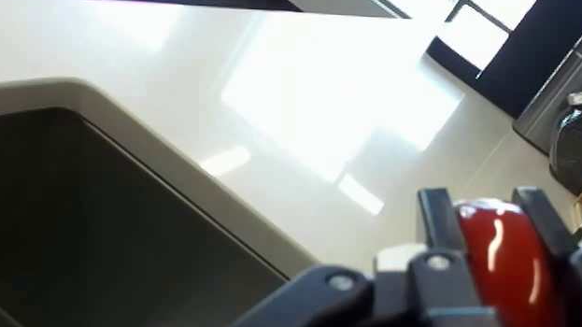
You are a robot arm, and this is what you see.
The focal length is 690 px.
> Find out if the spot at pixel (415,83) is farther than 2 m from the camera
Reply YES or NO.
NO
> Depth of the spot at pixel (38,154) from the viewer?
0.425 m
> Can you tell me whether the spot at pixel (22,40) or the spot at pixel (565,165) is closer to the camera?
the spot at pixel (22,40)
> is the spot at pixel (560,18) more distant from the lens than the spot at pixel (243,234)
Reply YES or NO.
YES
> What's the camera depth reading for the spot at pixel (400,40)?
1.268 m
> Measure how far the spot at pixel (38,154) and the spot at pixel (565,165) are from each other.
0.808 m
